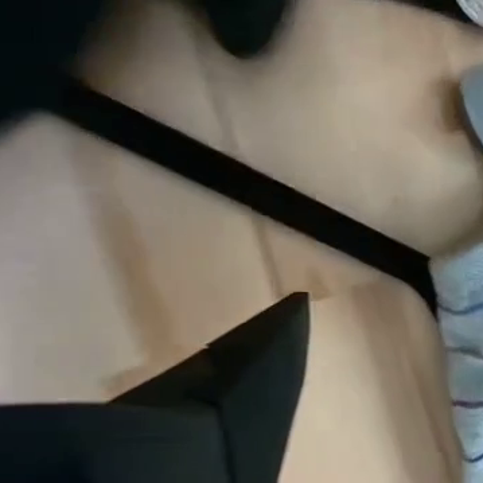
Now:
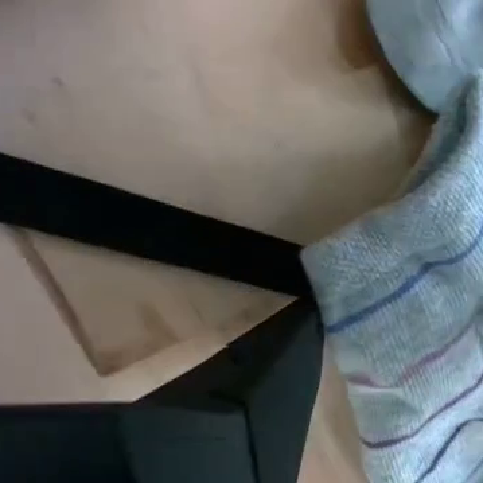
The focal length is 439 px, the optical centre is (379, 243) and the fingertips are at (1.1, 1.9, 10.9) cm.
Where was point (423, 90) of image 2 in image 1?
out of view
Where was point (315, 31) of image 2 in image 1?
[427, 107]
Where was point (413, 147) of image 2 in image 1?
out of view
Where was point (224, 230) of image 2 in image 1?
[372, 235]
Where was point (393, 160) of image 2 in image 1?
[476, 192]
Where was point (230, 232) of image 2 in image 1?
[376, 236]
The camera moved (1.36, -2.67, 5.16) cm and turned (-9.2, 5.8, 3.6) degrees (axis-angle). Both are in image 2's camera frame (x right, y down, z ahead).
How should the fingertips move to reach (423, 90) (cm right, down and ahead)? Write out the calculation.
In image 1: out of view, so can't triangulate
Estimated depth ≈ 10.7 cm
Right of the camera = (x - centre x) × depth / focal length = (423 - 379) × 10.7 / 439 = 1.1 cm
Down from the camera = (y - centre y) × depth / focal length = (90 - 243) × 10.7 / 439 = -3.7 cm
From the fingertips = (right, down, depth) - fingertips = (1.1, -3.7, 10.7) - (1.1, 1.9, 10.9) = (0.0, -5.6, -0.2) cm
Would closing now pinch that exact spot? no
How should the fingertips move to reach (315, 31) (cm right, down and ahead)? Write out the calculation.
In image 1: (427, 107)
Lens distortion: small
With the camera's turn undone = (427, 107) rotated by (9.2, -5.8, -3.6) degrees = (373, 24)
Parallax in x = 373 - 315 = 58 px
Pixels from centre = 373 - 379 = -6 px
Depth = (focal length × move right - pixels from centre × move ahead) / parallax = (439 × 1.36 - (-6) × 5.16) / 58 = (597.04 - (-30.96)) / 58 = 628 / 58 = 10.8 cm
Right of the camera = (x - centre x) × depth / focal length = (315 - 379) × 10.8 / 439 = -1.6 cm
Down from the camera = (y - centre y) × depth / focal length = (31 - 243) × 10.8 / 439 = -5.2 cm
From the fingertips = (right, down, depth) - fingertips = (-1.6, -5.2, 10.8) - (1.1, 1.9, 10.9) = (-2.7, -7.1, -0.1) cm
Would closing now pinch that exact spot? no
